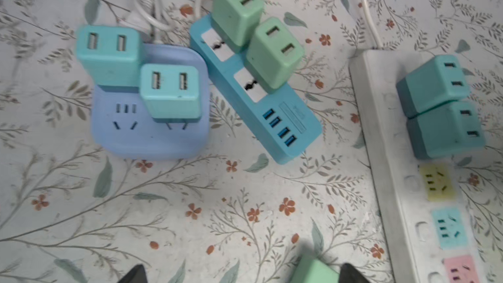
Would the centre of the photo get closer to the white power strip at column 404, row 193 if the white power strip at column 404, row 193 were nudged slightly rightward?
No
From the camera's view, to which side is the white power strip at column 404, row 193 displaced from the gripper, right or left?
Right
